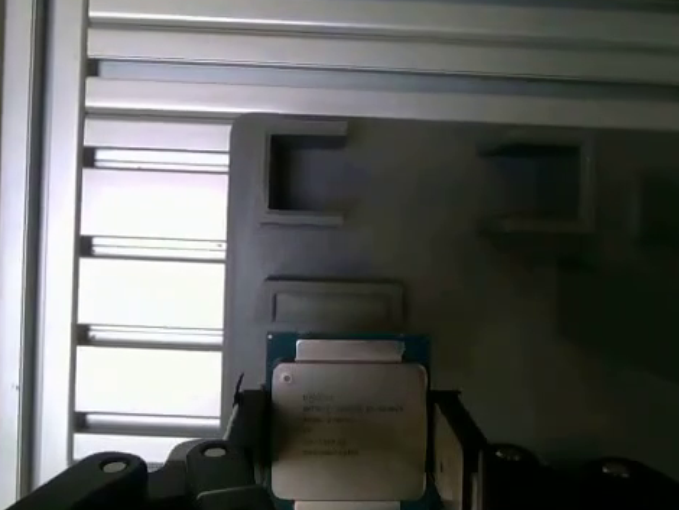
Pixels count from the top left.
* **the cpu near (350, 426) camera distance:** 15.5 cm
* **depth to point (398, 438):** 15.6 cm
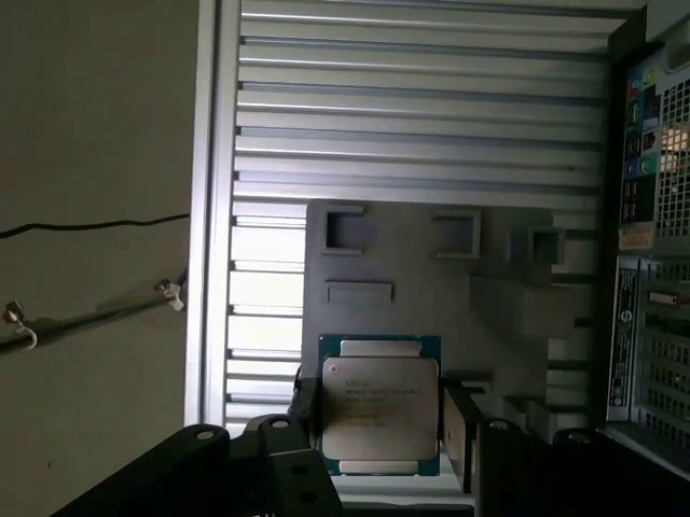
* **the cpu near (381, 401) camera distance:** 15.5 cm
* **depth to point (566, 210):** 37.8 cm
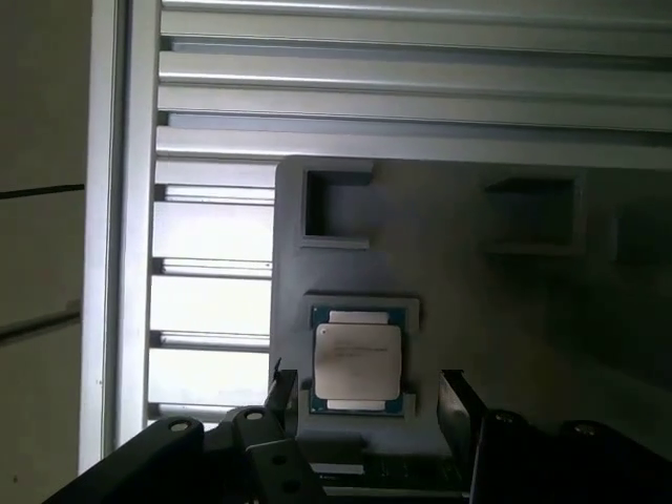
* **the cpu near (358, 360) camera distance:** 20.2 cm
* **depth to point (148, 126):** 22.0 cm
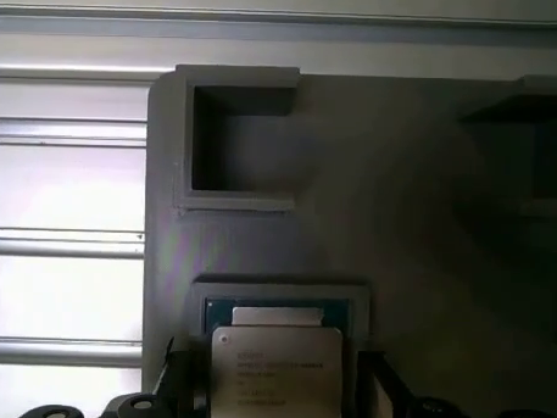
* **point (464, 322) camera distance:** 17.2 cm
* **depth to the cpu near (278, 380):** 15.5 cm
